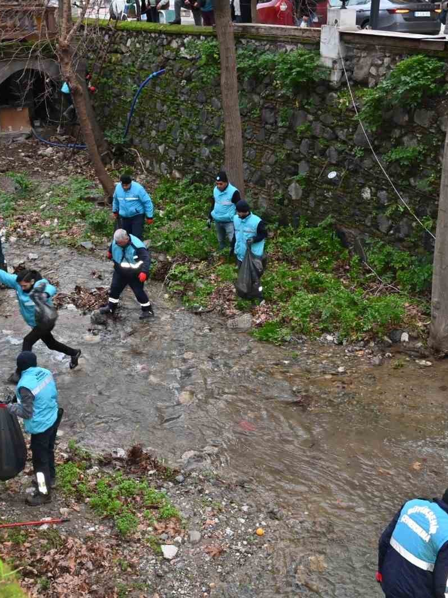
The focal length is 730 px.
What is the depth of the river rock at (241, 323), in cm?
1021.1
